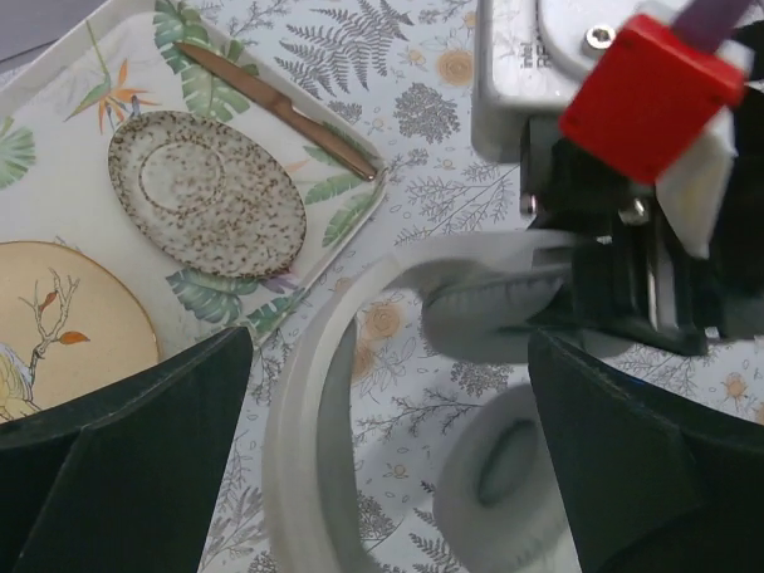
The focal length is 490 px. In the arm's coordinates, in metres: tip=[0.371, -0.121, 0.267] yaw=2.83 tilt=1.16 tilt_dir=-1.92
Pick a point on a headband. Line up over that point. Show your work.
Headband: pixel (308, 415)
Spot straight below the gripper: (363, 392)
Offset right in the picture ≈ -0.025 m
Offset up in the picture ≈ -0.021 m
Picture right, in the arm's axes = (cos(yaw), sin(yaw)) = (cos(2.83), sin(2.83)) = (-0.952, 0.307)
Picture up, in the arm's axes = (-sin(yaw), cos(yaw)) = (-0.307, -0.952)
Move = offset right × picture right + offset up × picture up = -0.025 × (-0.952, 0.307) + (-0.021) × (-0.307, -0.952) = (0.030, 0.012) m
New position = tip + move = (0.371, -0.121) + (0.030, 0.012) = (0.401, -0.109) m
Length of the move = √(0.030² + 0.012²) = 0.032 m
Lined up before the move (within 0.02 m)? 0.032 ≥ 0.02, so no
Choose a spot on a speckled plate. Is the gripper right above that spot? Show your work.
Speckled plate: pixel (207, 195)
Spot straight below the gripper: (363, 392)
Offset right in the picture ≈ -0.131 m
Offset up in the picture ≈ 0.154 m
Picture right, in the arm's axes = (cos(yaw), sin(yaw)) = (cos(2.83), sin(2.83)) = (-0.952, 0.307)
Picture up, in the arm's axes = (-sin(yaw), cos(yaw)) = (-0.307, -0.952)
Move = offset right × picture right + offset up × picture up = -0.131 × (-0.952, 0.307) + 0.154 × (-0.307, -0.952) = (0.077, -0.187) m
New position = tip + move = (0.371, -0.121) + (0.077, -0.187) = (0.448, -0.308) m
Length of the move = √(0.077² + (-0.187)²) = 0.202 m
Lined up (within 0.02 m)? 0.202 ≥ 0.02, so no
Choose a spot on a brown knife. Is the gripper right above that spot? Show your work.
Brown knife: pixel (277, 94)
Spot straight below the gripper: (363, 392)
Offset right in the picture ≈ -0.082 m
Offset up in the picture ≈ 0.255 m
Picture right, in the arm's axes = (cos(yaw), sin(yaw)) = (cos(2.83), sin(2.83)) = (-0.952, 0.307)
Picture up, in the arm's axes = (-sin(yaw), cos(yaw)) = (-0.307, -0.952)
Move = offset right × picture right + offset up × picture up = -0.082 × (-0.952, 0.307) + 0.255 × (-0.307, -0.952) = (0.000, -0.268) m
New position = tip + move = (0.371, -0.121) + (0.000, -0.268) = (0.371, -0.389) m
Length of the move = √(0.000² + (-0.268)²) = 0.268 m
Lined up (within 0.02 m)? 0.268 ≥ 0.02, so no
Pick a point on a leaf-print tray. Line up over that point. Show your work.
Leaf-print tray: pixel (76, 63)
Spot straight below the gripper: (363, 392)
Offset right in the picture ≈ -0.260 m
Offset up in the picture ≈ 0.279 m
Picture right, in the arm's axes = (cos(yaw), sin(yaw)) = (cos(2.83), sin(2.83)) = (-0.952, 0.307)
Picture up, in the arm's axes = (-sin(yaw), cos(yaw)) = (-0.307, -0.952)
Move = offset right × picture right + offset up × picture up = -0.260 × (-0.952, 0.307) + 0.279 × (-0.307, -0.952) = (0.162, -0.345) m
New position = tip + move = (0.371, -0.121) + (0.162, -0.345) = (0.533, -0.466) m
Length of the move = √(0.162² + (-0.345)²) = 0.381 m
Lined up before the move (within 0.02 m)? 0.381 ≥ 0.02, so no
